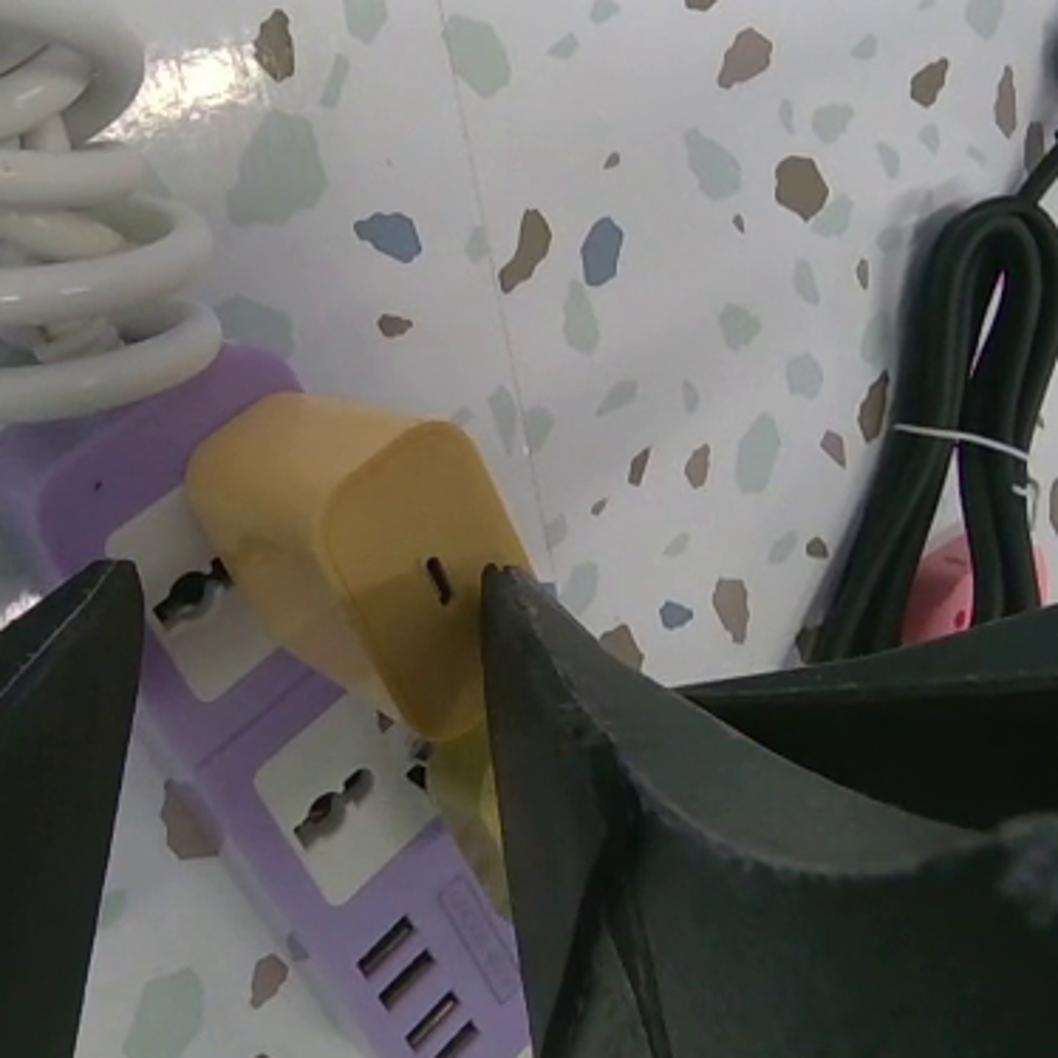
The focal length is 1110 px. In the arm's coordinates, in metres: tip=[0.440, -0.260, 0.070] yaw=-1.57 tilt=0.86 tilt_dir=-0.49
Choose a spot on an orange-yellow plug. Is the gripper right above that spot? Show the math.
Orange-yellow plug: at (363, 536)
Where the gripper would land: (305, 584)
Error right in the image ≈ 0.004 m
Error up in the image ≈ 0.009 m
Image right, in the arm's axes = (cos(yaw), sin(yaw)) = (cos(-1.57), sin(-1.57)) = (0.001, -1.000)
Image up, in the arm's axes = (-sin(yaw), cos(yaw)) = (1.000, 0.001)
Move = error right * image right + error up * image up = 0.004 * (0.001, -1.000) + 0.009 * (1.000, 0.001) = (0.009, -0.004) m
Goal = tip + move = (0.440, -0.260) + (0.009, -0.004) = (0.449, -0.264) m
Distance to move = sqrt(0.009^2 + (-0.004)^2) = 0.010 m
Lined up (within 0.02 m)? 0.010 < 0.02, so yes
